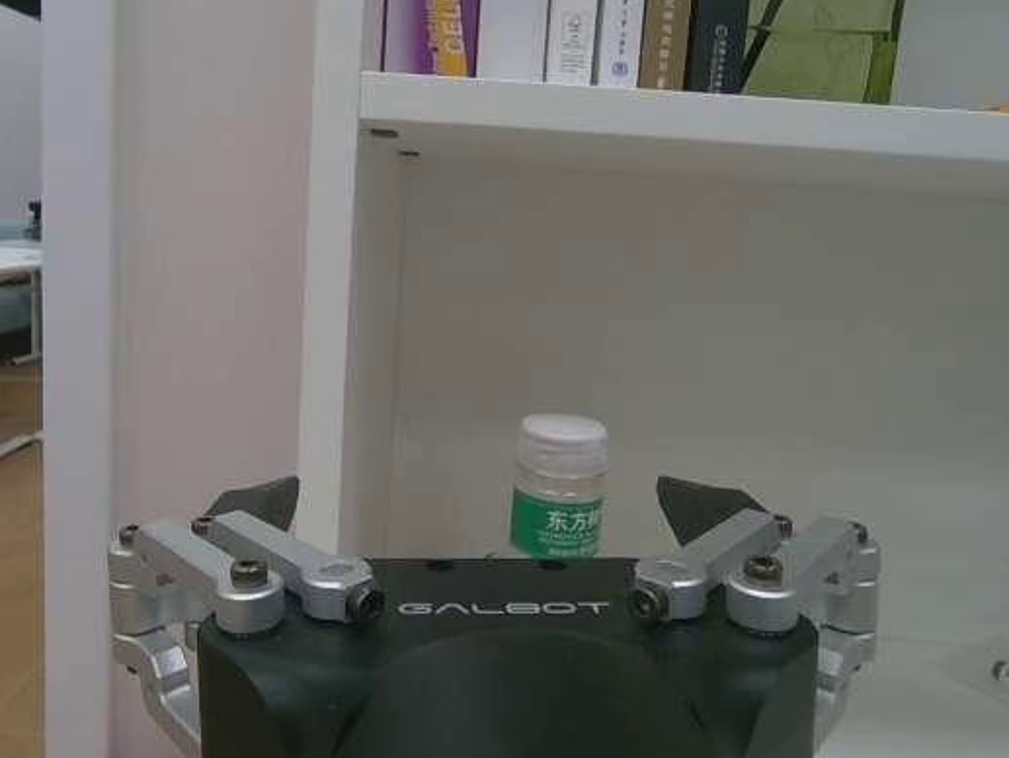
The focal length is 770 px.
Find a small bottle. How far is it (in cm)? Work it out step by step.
Location: (561, 465)
Edge pixels: (516, 482), (603, 492)
Apparent size = sqrt((603 - 516)^2 + (492 - 482)^2) = 88 px
True size ≈ 3.9 cm
Distance from the camera = focal length * true size / apparent size = 770 * 3.9 / 88 = 34.1 cm
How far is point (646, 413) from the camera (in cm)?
55.0
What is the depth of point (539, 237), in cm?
53.5
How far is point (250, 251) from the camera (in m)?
0.55
